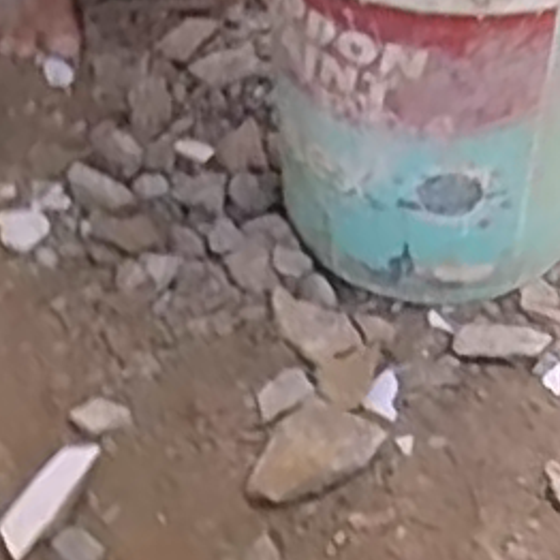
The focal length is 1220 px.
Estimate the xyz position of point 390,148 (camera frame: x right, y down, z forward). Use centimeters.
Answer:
(7.9, -9.4, 86.4)

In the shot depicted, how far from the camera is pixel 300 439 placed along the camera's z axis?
88.3cm

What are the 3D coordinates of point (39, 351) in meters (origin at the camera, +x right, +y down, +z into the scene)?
(-0.183, 0.054, 0.955)

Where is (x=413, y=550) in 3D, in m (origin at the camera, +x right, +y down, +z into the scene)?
(0.093, 0.187, 0.844)

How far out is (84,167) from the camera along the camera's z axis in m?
1.060

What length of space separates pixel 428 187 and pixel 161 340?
0.243 metres

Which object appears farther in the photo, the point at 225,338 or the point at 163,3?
the point at 163,3

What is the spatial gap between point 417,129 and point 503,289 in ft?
0.709

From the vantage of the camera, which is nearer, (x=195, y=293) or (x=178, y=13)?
(x=195, y=293)

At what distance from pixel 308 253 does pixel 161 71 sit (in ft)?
0.903

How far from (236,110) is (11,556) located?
477 mm

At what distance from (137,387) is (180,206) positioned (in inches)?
7.53

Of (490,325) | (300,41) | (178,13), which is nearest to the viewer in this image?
(300,41)

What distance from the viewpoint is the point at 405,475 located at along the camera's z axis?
0.881 m

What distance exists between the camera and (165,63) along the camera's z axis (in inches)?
46.60

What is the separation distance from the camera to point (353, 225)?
3.096ft

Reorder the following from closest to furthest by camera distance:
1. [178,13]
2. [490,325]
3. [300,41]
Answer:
1. [300,41]
2. [490,325]
3. [178,13]

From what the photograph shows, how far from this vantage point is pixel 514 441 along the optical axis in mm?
904

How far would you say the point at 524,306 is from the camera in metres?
0.989

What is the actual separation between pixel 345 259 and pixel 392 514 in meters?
0.224

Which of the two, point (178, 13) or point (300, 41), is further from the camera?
point (178, 13)

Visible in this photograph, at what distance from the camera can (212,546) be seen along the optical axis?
85.4 centimetres

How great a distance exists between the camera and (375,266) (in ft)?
3.170
